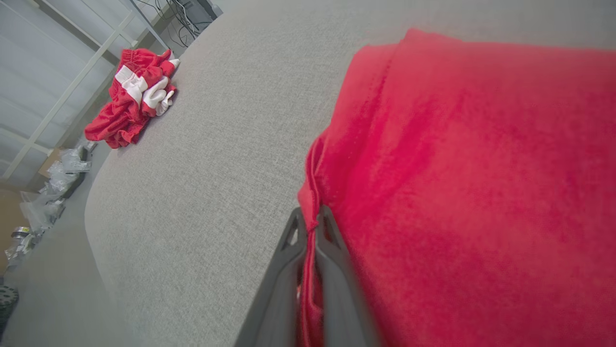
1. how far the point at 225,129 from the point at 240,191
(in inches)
2.8 inches
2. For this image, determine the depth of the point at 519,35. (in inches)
4.5 inches
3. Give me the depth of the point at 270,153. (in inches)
6.5 inches
